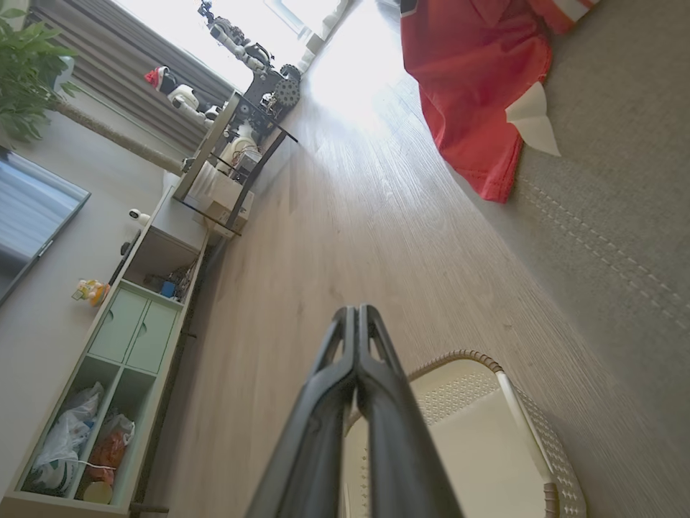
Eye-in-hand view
Can you tell how far the spot at pixel (585,53) is from the camera? A rough figure will do.
About 0.2 m

The spot at pixel (185,76) is less than 5 m from camera, true?
Yes

The spot at pixel (6,428) — depth? A rough figure will do.
About 1.5 m

